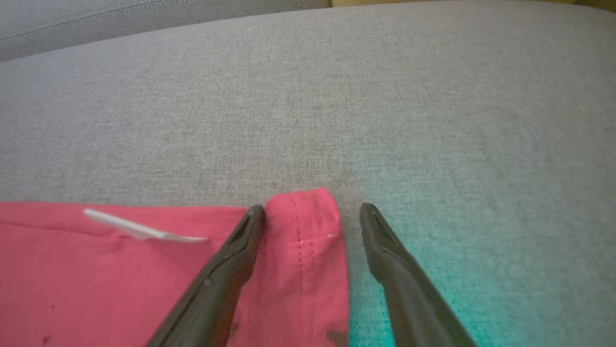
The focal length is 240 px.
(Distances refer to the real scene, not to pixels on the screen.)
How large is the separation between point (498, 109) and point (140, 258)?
0.623 feet

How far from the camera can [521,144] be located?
0.373 ft

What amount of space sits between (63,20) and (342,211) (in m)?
0.483

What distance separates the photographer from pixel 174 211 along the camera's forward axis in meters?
0.108

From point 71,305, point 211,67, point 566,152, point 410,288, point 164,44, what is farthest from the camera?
point 164,44

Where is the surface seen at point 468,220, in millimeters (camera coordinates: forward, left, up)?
(99, -67, -12)

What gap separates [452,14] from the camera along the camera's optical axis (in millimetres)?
176

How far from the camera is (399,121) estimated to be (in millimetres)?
124

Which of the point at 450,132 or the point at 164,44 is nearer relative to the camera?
the point at 450,132

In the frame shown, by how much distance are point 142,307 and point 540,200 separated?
0.171 meters

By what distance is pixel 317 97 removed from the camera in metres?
0.136

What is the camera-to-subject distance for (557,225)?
3.77 inches

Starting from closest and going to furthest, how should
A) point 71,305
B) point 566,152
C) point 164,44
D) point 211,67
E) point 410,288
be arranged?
point 410,288 < point 71,305 < point 566,152 < point 211,67 < point 164,44

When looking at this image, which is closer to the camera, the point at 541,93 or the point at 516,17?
the point at 541,93

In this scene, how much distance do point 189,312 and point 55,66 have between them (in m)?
0.260

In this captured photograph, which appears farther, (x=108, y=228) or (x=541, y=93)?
(x=541, y=93)

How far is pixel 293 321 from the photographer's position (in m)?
0.083

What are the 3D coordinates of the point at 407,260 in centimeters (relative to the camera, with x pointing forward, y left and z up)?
(7.7, -3.2, -2.2)

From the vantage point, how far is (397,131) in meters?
0.121

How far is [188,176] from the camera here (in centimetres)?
11.6

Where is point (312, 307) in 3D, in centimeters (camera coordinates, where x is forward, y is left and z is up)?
(8.4, -0.1, -4.1)

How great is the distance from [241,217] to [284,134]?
4.9 centimetres

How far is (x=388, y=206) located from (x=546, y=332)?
0.072 metres
